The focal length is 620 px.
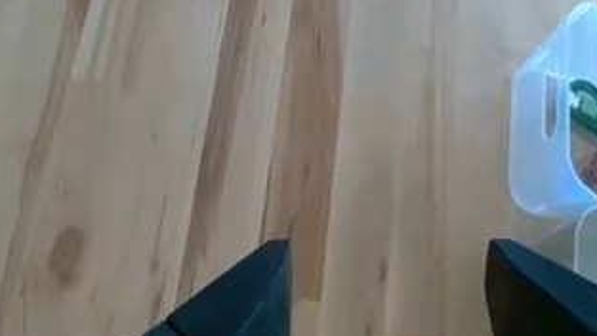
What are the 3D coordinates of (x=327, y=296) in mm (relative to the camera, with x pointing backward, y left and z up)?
(-395, -19, -82)

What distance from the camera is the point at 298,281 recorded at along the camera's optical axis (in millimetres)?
393

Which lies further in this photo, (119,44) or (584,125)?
(584,125)

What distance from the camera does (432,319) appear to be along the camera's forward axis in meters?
0.407

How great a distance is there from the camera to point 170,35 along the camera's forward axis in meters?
0.419

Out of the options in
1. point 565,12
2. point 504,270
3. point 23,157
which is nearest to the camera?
point 504,270

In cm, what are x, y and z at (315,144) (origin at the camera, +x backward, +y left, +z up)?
(-42.3, -1.3, 1.6)

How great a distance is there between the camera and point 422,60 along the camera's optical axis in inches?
18.22

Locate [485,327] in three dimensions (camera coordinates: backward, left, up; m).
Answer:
(-0.414, -0.128, -0.109)

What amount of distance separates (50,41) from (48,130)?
6.0cm

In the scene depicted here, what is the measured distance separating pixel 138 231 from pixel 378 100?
7.45 inches

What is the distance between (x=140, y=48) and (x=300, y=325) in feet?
0.679

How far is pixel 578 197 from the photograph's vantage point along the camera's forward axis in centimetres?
37.3

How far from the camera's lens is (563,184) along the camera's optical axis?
378mm

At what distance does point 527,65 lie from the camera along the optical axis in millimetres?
470

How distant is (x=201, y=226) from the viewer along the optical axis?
0.389 metres

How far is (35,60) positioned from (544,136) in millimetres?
332

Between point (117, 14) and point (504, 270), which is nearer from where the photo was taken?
point (504, 270)

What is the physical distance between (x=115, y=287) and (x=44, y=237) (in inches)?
1.94

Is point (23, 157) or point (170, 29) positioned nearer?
point (23, 157)

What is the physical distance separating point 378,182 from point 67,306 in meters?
0.209

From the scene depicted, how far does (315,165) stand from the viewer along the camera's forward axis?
0.418 m

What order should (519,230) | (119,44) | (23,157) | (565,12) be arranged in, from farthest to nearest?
(565,12) > (519,230) > (119,44) > (23,157)
